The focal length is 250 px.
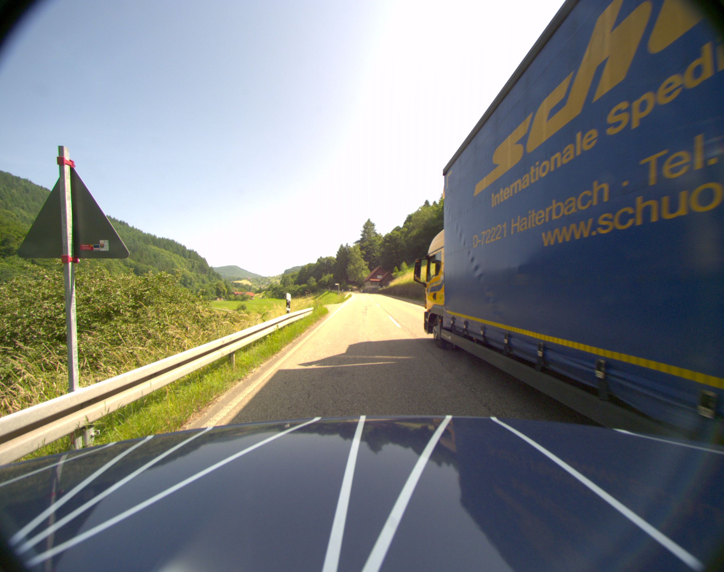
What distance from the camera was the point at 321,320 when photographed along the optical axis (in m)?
12.8

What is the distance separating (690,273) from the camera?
4.38 ft

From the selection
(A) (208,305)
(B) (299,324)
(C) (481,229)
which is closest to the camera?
(C) (481,229)

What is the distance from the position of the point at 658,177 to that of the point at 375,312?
15.4 metres

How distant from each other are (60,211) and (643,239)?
405 cm

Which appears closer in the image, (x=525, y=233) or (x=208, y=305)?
(x=525, y=233)

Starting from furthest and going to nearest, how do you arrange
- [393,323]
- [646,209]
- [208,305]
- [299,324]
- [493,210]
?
[393,323] > [299,324] > [208,305] > [493,210] > [646,209]

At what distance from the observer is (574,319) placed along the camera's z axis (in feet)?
6.75

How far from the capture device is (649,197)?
1.51 m

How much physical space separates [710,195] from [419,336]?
763cm

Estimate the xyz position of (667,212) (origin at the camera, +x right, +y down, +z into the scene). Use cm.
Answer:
(172, -43, 144)

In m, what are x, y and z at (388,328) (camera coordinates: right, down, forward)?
(1.02, 1.62, 10.31)

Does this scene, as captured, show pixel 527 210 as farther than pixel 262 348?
No

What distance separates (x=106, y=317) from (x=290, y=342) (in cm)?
500

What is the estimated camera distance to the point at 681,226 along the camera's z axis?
4.52 ft

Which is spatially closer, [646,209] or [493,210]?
[646,209]

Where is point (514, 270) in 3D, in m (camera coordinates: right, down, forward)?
(1.69, -0.21, 2.83)

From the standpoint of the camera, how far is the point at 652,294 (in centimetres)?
150

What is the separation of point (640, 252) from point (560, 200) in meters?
0.83

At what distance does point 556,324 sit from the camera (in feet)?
7.36

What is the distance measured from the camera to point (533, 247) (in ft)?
8.35

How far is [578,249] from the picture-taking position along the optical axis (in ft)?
6.58

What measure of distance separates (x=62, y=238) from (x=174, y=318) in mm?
6694
